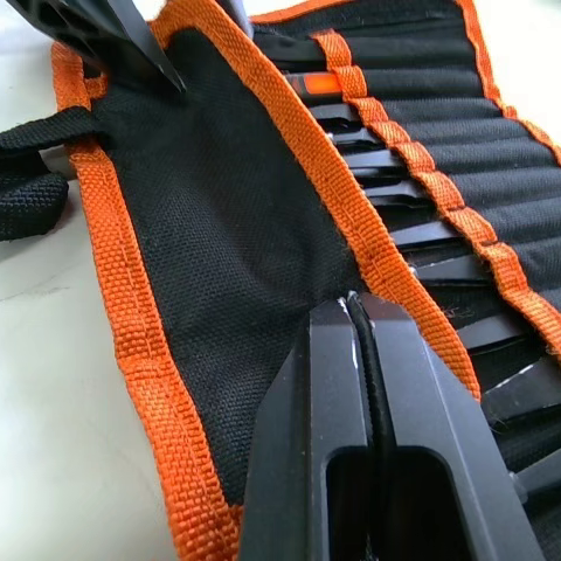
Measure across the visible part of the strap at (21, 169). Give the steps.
Physical span ≈ 2.6 cm
Edges: (8, 131), (43, 233)
Span in the image = √((43 - 8)² + (233 - 131)²) = 108 px
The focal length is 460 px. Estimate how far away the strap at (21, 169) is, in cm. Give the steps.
Depth = focal length × physical span / span in the image = 460 × 2.6 / 108 = 11.1 cm
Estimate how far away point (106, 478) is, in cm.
8.5
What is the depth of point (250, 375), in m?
0.097
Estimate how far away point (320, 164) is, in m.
0.124
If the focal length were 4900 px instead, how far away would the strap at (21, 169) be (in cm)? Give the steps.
Depth = focal length × physical span / span in the image = 4900 × 2.6 / 108 = 118.0 cm
